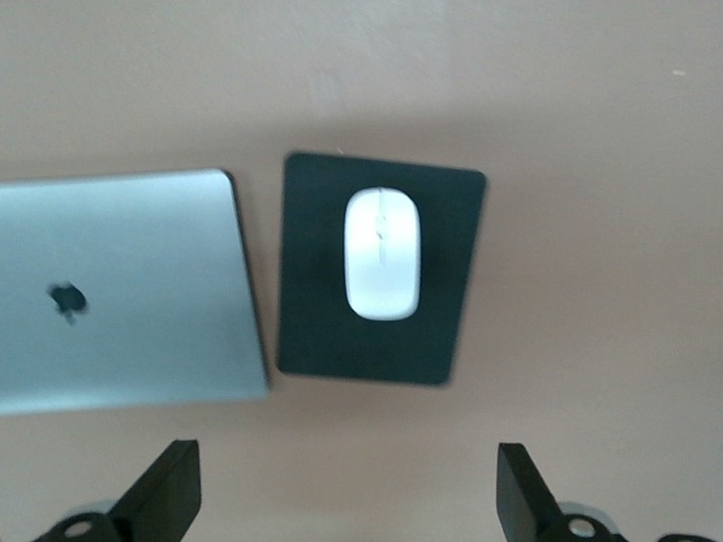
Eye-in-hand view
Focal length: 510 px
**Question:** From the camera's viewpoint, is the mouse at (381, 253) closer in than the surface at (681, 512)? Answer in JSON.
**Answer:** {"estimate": true}

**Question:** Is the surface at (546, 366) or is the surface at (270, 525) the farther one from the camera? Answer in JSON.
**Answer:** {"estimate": "surface at (270, 525)"}

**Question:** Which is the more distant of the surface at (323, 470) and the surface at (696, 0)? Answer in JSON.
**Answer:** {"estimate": "surface at (323, 470)"}

